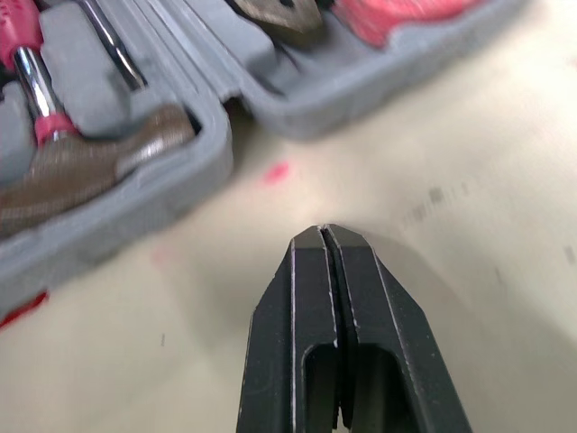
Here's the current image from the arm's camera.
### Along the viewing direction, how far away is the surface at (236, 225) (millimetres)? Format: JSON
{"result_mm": 107}

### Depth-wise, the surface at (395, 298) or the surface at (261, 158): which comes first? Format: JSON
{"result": "surface at (395, 298)"}

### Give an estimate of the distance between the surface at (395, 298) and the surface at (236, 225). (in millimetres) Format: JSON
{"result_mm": 56}

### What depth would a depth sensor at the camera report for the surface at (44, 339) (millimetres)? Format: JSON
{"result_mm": 99}

